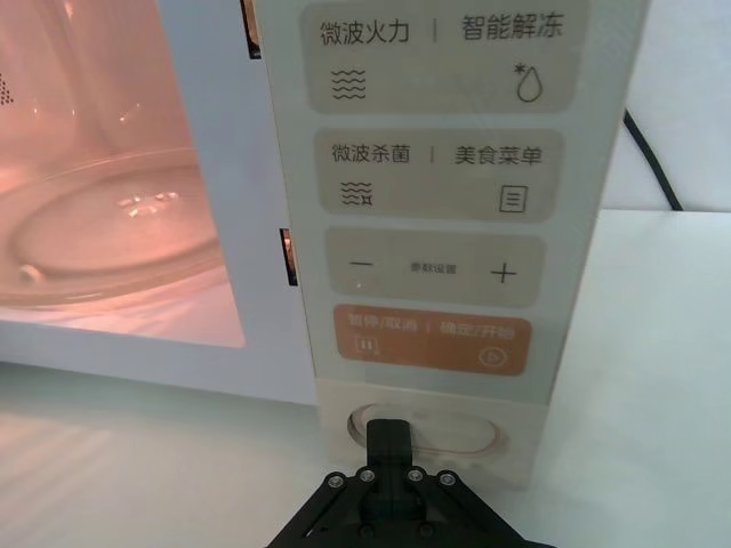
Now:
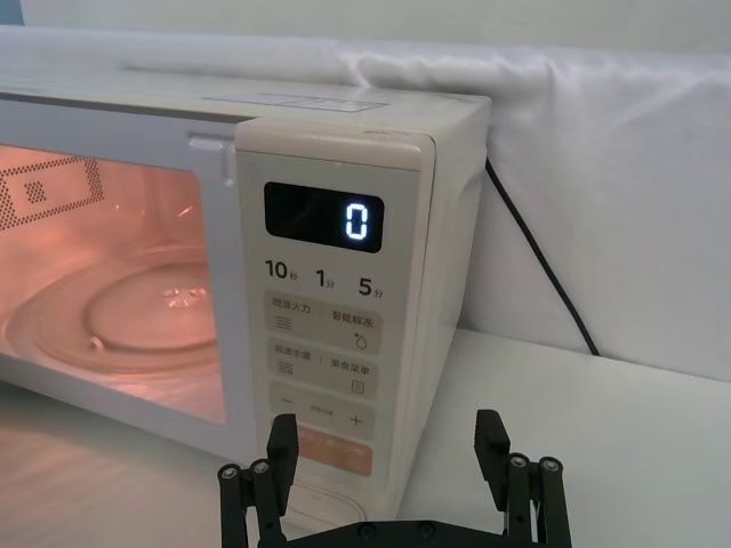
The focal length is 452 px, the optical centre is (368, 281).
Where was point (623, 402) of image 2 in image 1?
out of view
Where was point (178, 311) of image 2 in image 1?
[144, 219]
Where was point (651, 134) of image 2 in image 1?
out of view
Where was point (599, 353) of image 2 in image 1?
[681, 208]
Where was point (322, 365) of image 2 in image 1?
[436, 167]
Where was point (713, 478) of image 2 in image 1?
out of view
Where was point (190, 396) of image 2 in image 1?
[182, 318]
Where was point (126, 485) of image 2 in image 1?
[112, 459]
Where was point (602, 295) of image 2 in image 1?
[692, 128]
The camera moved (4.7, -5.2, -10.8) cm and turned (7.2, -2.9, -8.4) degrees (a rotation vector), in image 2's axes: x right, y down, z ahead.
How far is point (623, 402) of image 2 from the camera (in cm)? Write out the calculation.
Match in image 1: out of view, so can't triangulate
Depth by eye: about 42.6 cm
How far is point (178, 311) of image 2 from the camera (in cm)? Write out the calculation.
Match in image 1: (144, 219)
Lens distortion: small
Corrected for the turn = (144, 219) rotated by (-7.2, 2.9, 8.4) degrees = (181, 248)
Shift in y = 248 - 311 = -63 px
Pixels from centre = 248 - 281 = -33 px
Depth = (focal length * move down - pixels from centre * move ahead) / shift = (452 * (-5.2) - (-33) * (-10.8)) / (-63) = (-2350.4 - 356.4) / (-63) = -2706.8 / (-63) = 43.0 cm
